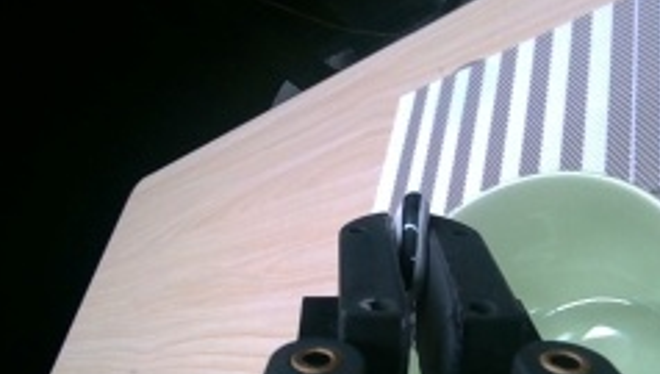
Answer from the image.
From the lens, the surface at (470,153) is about 340 mm away.
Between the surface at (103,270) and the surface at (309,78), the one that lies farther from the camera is the surface at (309,78).
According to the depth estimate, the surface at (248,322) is 425 mm from the camera.
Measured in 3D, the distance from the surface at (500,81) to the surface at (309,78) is 1458 mm.
